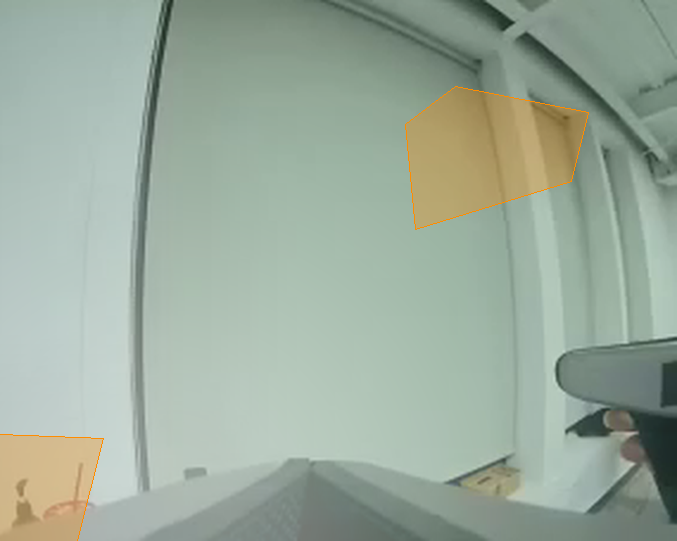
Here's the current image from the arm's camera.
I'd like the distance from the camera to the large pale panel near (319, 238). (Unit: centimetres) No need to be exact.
114
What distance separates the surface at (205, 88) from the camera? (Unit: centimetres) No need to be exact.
100
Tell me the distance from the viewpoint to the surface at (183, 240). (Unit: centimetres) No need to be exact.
93
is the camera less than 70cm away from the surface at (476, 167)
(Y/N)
N
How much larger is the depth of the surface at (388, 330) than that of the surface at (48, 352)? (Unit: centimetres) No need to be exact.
67
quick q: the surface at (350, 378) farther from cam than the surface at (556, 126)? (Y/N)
N
